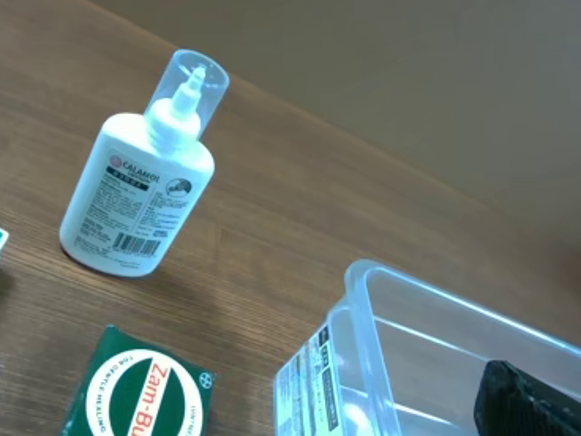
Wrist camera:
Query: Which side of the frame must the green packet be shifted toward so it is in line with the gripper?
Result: right
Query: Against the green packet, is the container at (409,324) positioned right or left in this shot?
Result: right
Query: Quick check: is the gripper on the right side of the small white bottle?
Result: yes
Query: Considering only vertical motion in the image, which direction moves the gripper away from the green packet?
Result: up
